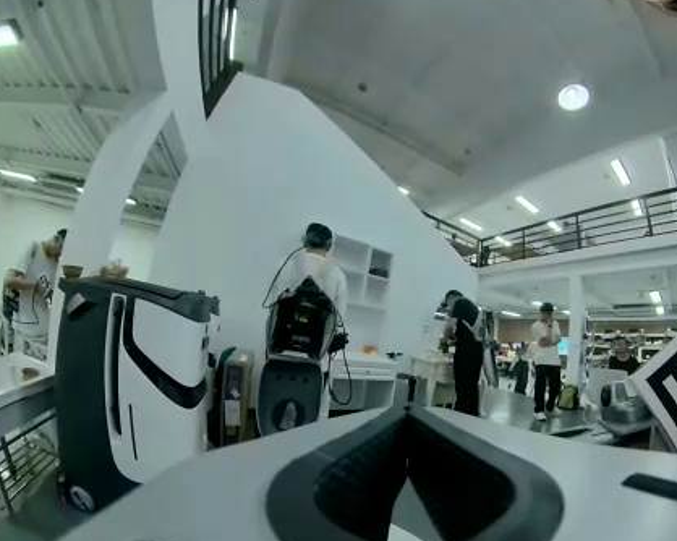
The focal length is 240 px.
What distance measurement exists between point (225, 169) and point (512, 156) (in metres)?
5.937

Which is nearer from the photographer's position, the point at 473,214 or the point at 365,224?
the point at 365,224

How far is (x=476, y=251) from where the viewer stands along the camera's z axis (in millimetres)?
5673

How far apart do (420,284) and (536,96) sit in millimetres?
4467

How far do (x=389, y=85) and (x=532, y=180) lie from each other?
391.7cm

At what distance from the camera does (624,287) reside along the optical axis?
2531 millimetres

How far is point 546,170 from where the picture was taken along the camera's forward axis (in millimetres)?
4151

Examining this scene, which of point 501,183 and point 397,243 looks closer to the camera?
point 397,243

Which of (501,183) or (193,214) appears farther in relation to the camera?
(501,183)

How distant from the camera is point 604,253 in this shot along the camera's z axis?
241.4cm

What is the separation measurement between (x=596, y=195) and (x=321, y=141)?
641.1 cm

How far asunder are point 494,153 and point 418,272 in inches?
186.58

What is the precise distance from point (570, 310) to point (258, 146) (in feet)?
16.491

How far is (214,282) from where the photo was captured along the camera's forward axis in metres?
2.152

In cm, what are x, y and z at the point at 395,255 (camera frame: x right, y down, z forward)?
(64.5, -18.1, 273.4)

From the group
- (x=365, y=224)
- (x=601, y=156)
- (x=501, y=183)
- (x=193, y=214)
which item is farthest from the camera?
(x=501, y=183)

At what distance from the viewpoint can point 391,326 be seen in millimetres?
2576

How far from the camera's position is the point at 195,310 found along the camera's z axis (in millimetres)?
1049

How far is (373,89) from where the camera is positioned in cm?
460.2

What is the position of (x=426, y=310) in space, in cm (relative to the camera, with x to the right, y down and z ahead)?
(105.0, 47.9, 278.4)

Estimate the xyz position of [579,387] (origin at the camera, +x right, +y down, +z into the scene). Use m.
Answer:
(3.592, 1.821, 2.339)

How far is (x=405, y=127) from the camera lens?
5301 mm

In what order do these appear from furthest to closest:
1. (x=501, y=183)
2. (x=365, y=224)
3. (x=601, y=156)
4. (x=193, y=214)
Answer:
1. (x=501, y=183)
2. (x=601, y=156)
3. (x=365, y=224)
4. (x=193, y=214)
